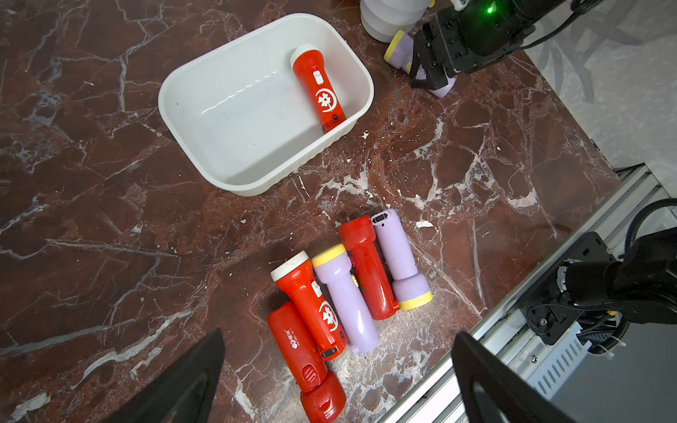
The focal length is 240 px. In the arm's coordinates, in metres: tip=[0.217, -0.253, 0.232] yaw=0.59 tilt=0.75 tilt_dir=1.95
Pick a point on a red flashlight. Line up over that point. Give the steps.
Red flashlight: at (358, 235)
Where the gripper would land: (306, 302)
Gap right in the image ≈ 0.063 m
Gap up in the image ≈ 0.074 m
Image right, in the arm's axes = (cos(yaw), sin(yaw)) = (cos(0.59), sin(0.59)) = (0.831, 0.556)
Image up, in the arm's axes = (-sin(yaw), cos(yaw)) = (-0.556, 0.831)
Move = gap right × image right + gap up × image up = 0.063 × (0.831, 0.556) + 0.074 × (-0.556, 0.831) = (0.011, 0.097) m
New position = tip + move = (0.217, -0.253) + (0.011, 0.097) = (0.228, -0.156) m
Length of the move = √(0.011² + 0.097²) = 0.098 m
Lined up before the move (within 0.02 m)? 0.098 ≥ 0.02, so no
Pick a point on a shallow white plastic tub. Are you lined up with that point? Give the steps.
Shallow white plastic tub: at (236, 108)
Where the gripper would land: (306, 302)
Gap right in the image ≈ -0.105 m
Gap up in the image ≈ 0.249 m
Image right, in the arm's axes = (cos(yaw), sin(yaw)) = (cos(0.59), sin(0.59)) = (0.831, 0.556)
Image up, in the arm's axes = (-sin(yaw), cos(yaw)) = (-0.556, 0.831)
Move = gap right × image right + gap up × image up = -0.105 × (0.831, 0.556) + 0.249 × (-0.556, 0.831) = (-0.226, 0.149) m
New position = tip + move = (0.217, -0.253) + (-0.226, 0.149) = (-0.009, -0.104) m
Length of the move = √((-0.226)² + 0.149²) = 0.271 m
Lined up (within 0.02 m)? 0.271 ≥ 0.02, so no
